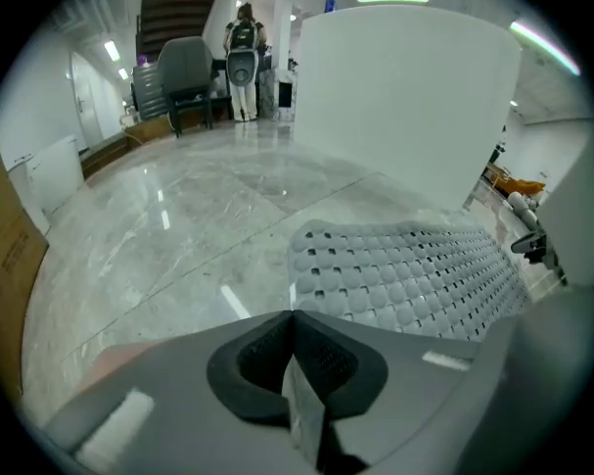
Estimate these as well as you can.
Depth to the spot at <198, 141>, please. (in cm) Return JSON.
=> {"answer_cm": 70.0}
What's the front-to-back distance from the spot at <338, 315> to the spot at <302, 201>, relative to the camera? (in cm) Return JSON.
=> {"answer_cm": 15.2}
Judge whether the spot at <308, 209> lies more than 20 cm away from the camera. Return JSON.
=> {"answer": true}
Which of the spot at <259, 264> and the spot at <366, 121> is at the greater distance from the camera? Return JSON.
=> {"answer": "spot at <366, 121>"}
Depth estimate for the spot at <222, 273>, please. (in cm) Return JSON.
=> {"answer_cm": 16.6}
